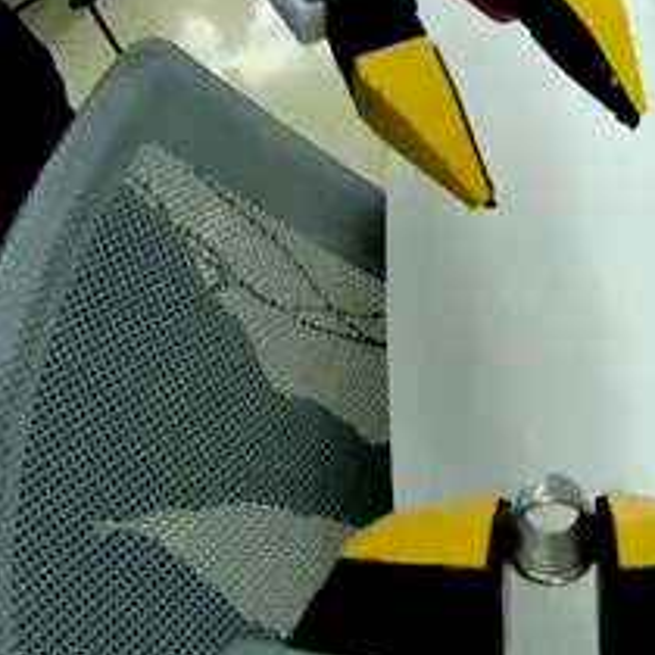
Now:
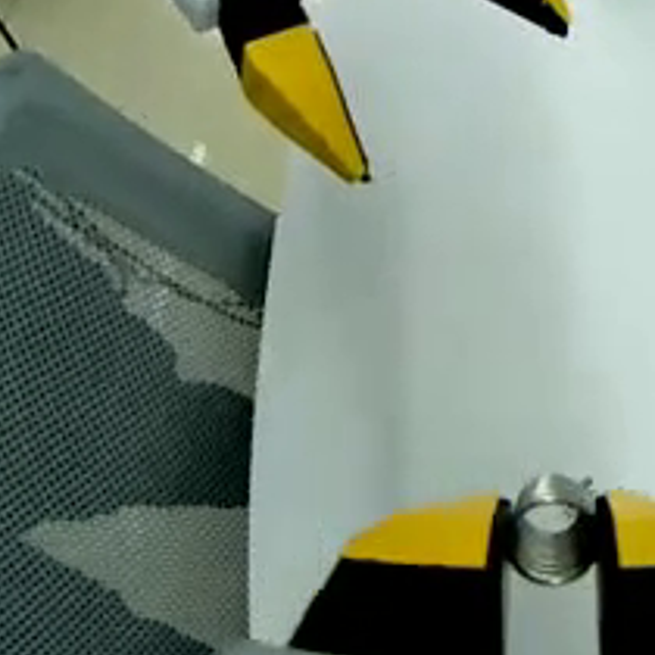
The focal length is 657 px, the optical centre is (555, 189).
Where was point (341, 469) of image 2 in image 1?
[472, 424]
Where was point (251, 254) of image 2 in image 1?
[354, 245]
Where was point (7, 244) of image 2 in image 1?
[132, 237]
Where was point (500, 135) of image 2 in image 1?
[579, 119]
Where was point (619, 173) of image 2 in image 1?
out of view
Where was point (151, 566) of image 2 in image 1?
[275, 551]
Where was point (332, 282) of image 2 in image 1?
[441, 259]
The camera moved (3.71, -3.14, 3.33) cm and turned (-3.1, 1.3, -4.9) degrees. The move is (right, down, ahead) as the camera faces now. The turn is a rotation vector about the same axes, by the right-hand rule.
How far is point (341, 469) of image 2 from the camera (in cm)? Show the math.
Match in image 1: (472, 424)
Lens distortion: too large to triangulate
Depth by eye: about 24.2 cm
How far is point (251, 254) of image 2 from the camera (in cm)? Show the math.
Match in image 1: (354, 245)
Lens distortion: too large to triangulate
Depth by eye: about 31.1 cm
